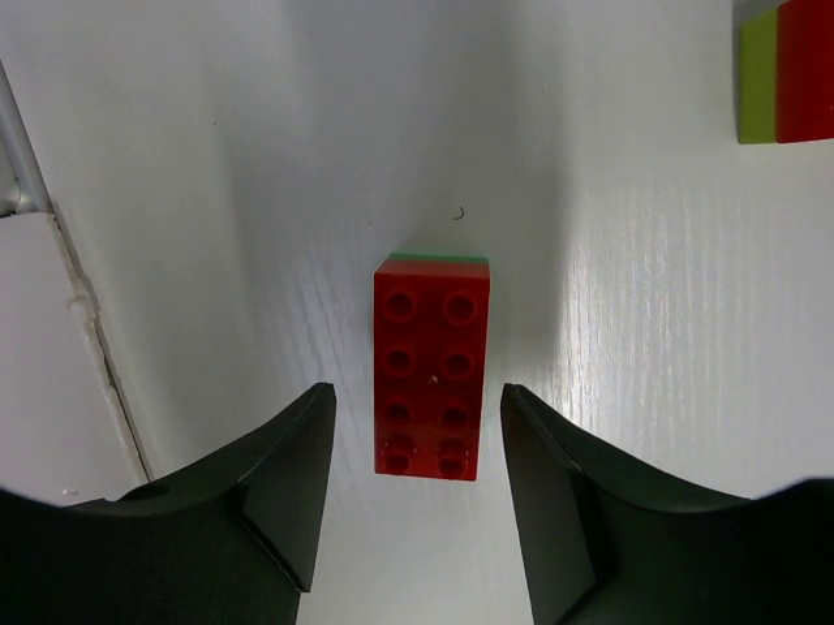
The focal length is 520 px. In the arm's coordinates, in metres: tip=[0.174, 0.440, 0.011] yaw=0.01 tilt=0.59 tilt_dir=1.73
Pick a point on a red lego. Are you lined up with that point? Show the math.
Red lego: pixel (430, 300)
Where the gripper would land: (416, 393)
Gap right in the picture ≈ 0.003 m
Gap up in the picture ≈ 0.028 m
Picture right, in the arm's axes = (cos(yaw), sin(yaw)) = (cos(0.01), sin(0.01)) = (1.000, 0.010)
Picture up, in the arm's axes = (-sin(yaw), cos(yaw)) = (-0.010, 1.000)
Move = gap right × picture right + gap up × picture up = 0.003 × (1.000, 0.010) + 0.028 × (-0.010, 1.000) = (0.003, 0.028) m
New position = tip + move = (0.174, 0.440) + (0.003, 0.028) = (0.177, 0.468) m
Distance to move = √(0.003² + 0.028²) = 0.028 m
Lined up (within 0.02 m)? 0.028 ≥ 0.02, so no
